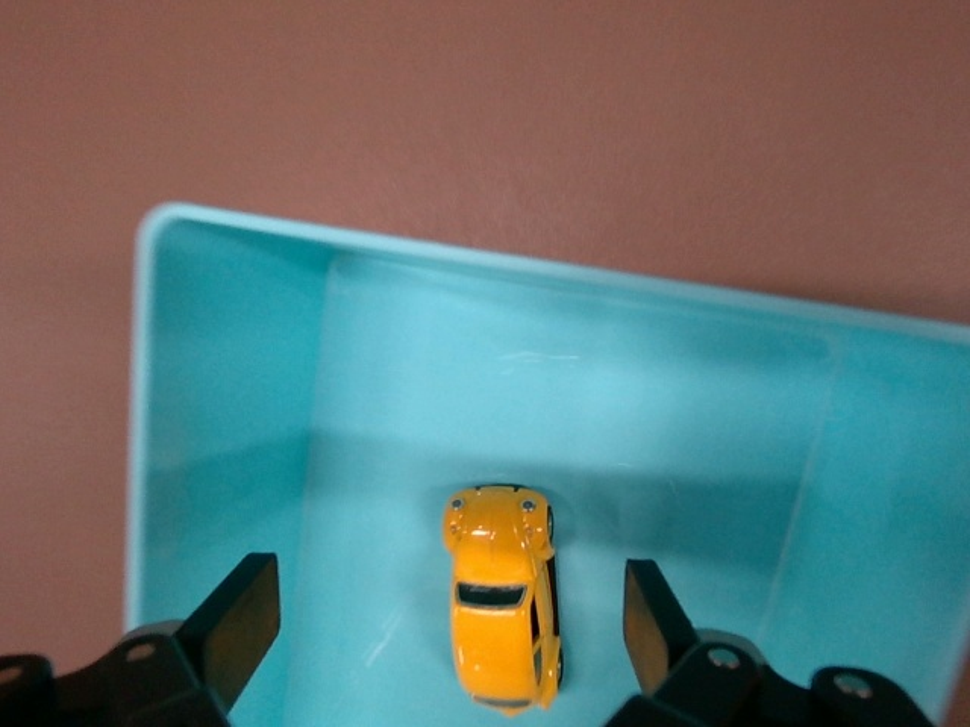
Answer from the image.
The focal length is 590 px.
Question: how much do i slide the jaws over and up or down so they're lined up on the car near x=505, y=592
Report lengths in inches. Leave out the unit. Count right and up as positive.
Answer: +0.6, -1.3

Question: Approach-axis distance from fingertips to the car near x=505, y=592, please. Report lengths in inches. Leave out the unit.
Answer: 2.6

